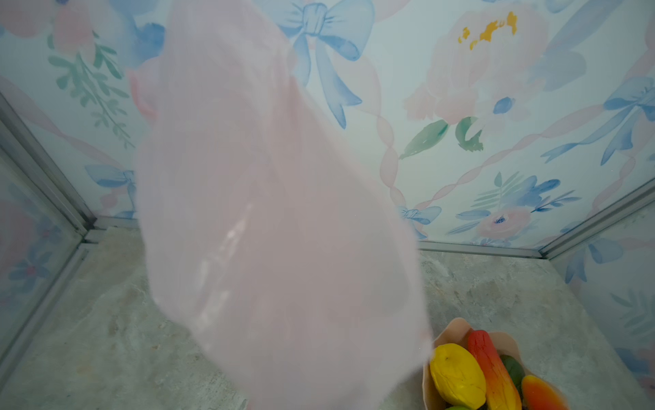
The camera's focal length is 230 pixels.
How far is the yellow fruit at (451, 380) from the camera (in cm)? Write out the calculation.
Actual size ≈ 6.9 cm
Edge pixels: (436, 388), (479, 366)
Size in the image = √((479 − 436)² + (388 − 366)²) = 48 px
Depth = focal length × actual size ÷ size in the image = 230 × 6.9 ÷ 48 = 33.1 cm
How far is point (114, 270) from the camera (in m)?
0.397
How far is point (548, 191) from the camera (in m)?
0.526
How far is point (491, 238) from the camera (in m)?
0.649
